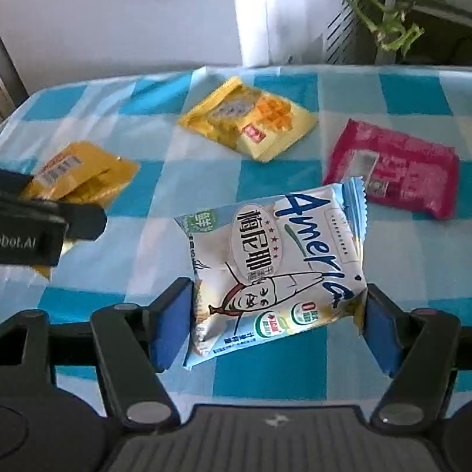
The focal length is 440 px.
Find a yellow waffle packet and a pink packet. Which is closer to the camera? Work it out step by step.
Yellow waffle packet: pixel (258, 123), depth: about 31.0 cm
Pink packet: pixel (411, 173), depth: about 27.2 cm
Comparison: 27.2 < 31.0
Closer to the camera: pink packet
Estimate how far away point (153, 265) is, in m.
0.247
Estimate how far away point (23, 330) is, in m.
0.074
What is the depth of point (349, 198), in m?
0.154
